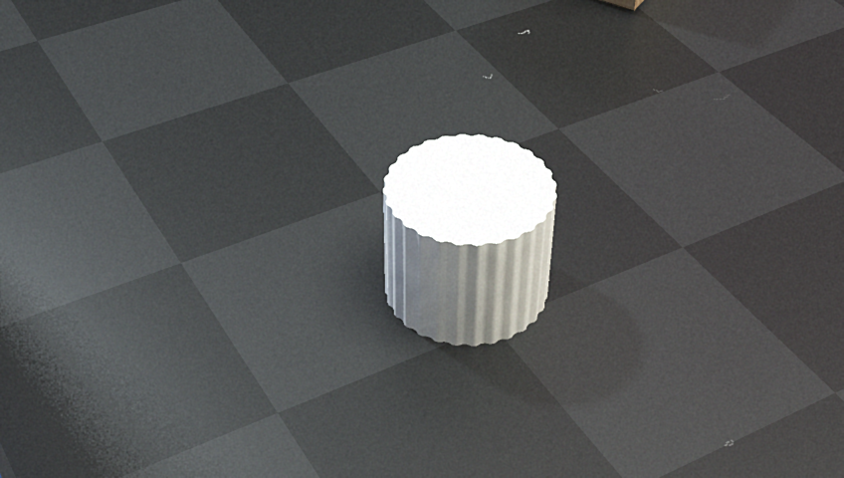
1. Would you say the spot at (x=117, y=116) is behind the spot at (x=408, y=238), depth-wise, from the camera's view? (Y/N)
Y
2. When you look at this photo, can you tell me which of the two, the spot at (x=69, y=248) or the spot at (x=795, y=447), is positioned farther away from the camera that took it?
the spot at (x=69, y=248)
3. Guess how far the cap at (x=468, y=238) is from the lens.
26.4cm
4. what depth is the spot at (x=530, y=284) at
27.7cm
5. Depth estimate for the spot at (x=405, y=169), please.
27.9cm
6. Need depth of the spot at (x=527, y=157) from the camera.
28.2cm
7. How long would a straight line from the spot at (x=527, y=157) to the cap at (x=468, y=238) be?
2.7cm
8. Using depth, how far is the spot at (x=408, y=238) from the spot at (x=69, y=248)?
8.0cm
